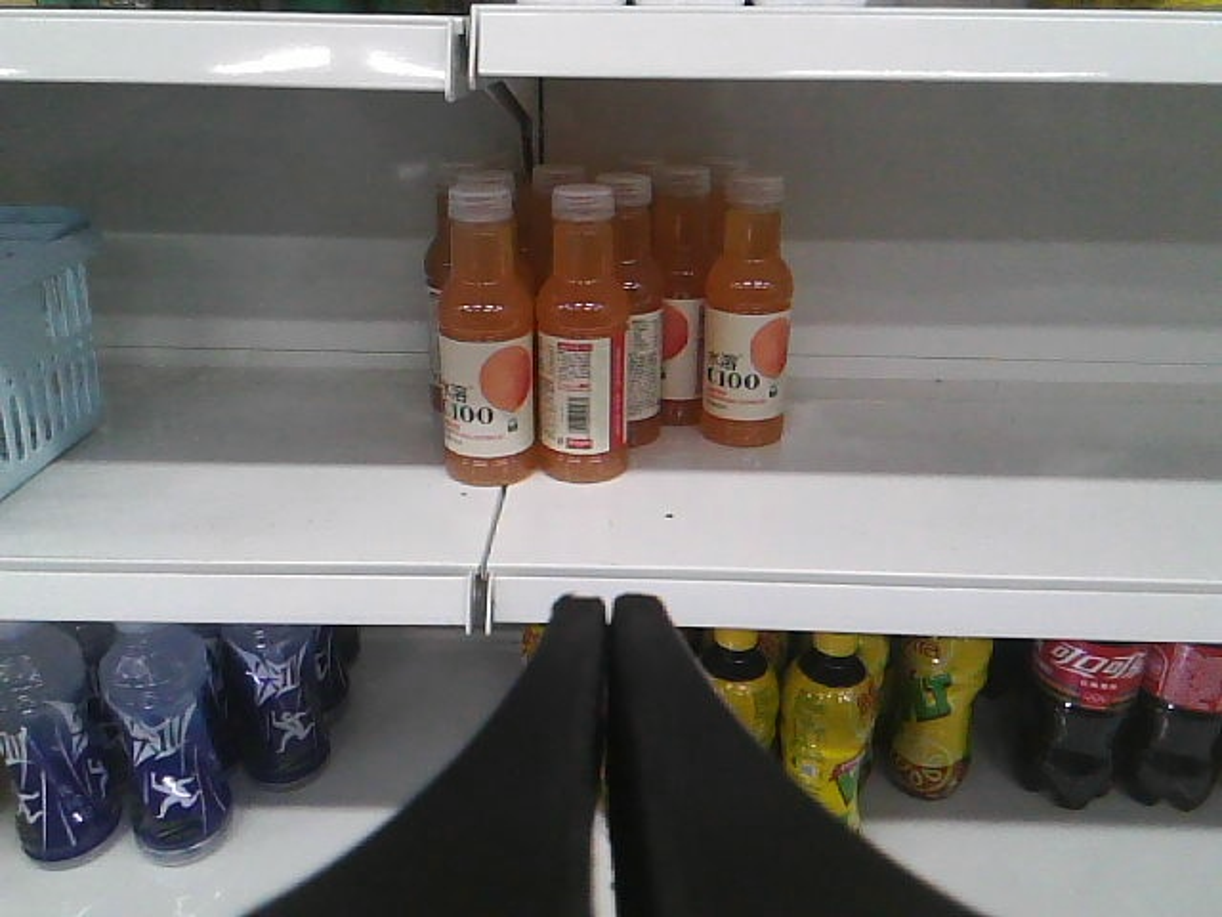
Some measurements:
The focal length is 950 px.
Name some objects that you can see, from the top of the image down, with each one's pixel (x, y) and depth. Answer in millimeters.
1. orange sauce bottle: [722, 169]; 719 mm
2. orange sauce bottle: [547, 178]; 670 mm
3. orange sauce bottle: [682, 199]; 701 mm
4. orange sauce bottle: [438, 253]; 715 mm
5. orange sauce bottle: [638, 272]; 650 mm
6. orange sauce bottle: [749, 289]; 674 mm
7. orange sauce bottle: [583, 312]; 613 mm
8. orange sauce bottle: [485, 314]; 605 mm
9. light blue plastic basket: [50, 392]; 651 mm
10. yellow bottle: [736, 665]; 666 mm
11. dark blue bottle: [331, 675]; 831 mm
12. dark blue bottle: [153, 677]; 662 mm
13. yellow bottle: [938, 682]; 736 mm
14. dark blue bottle: [275, 690]; 757 mm
15. cola bottle: [1079, 696]; 732 mm
16. dark blue bottle: [218, 713]; 731 mm
17. yellow bottle: [827, 717]; 660 mm
18. cola bottle: [1173, 730]; 739 mm
19. dark blue bottle: [65, 793]; 697 mm

